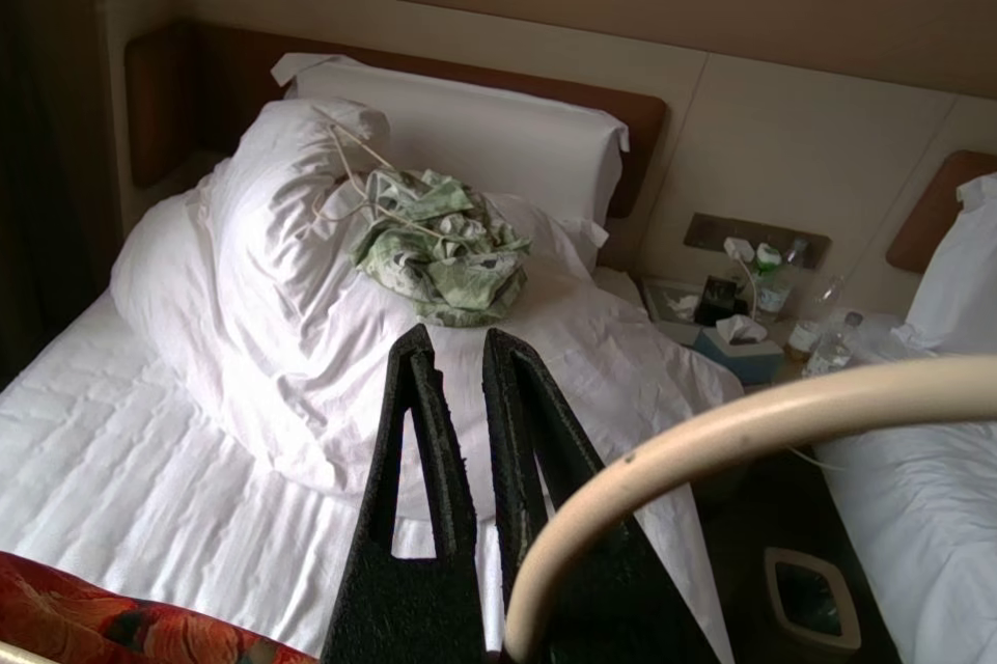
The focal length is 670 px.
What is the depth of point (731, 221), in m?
1.659
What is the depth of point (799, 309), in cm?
172.2
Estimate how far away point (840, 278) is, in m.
1.704
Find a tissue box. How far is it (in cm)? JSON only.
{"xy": [751, 359], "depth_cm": 150.3}
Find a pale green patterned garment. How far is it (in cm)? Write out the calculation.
Pixel: (457, 273)
Opposite edges: (366, 189), (510, 305)
Apparent size = sqrt((510 - 366)^2 + (305 - 189)^2) = 185 px
True size ≈ 28.2 cm
Distance = focal length * true size / apparent size = 670 * 28.2 / 185 = 102.1 cm
